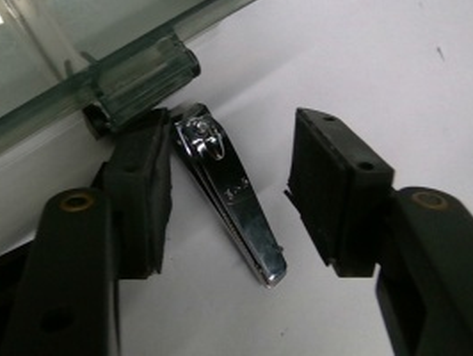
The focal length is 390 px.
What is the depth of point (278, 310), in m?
0.118
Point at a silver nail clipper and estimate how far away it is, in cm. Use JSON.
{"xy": [235, 203], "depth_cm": 10.9}
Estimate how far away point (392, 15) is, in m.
0.136
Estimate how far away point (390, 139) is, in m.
0.133
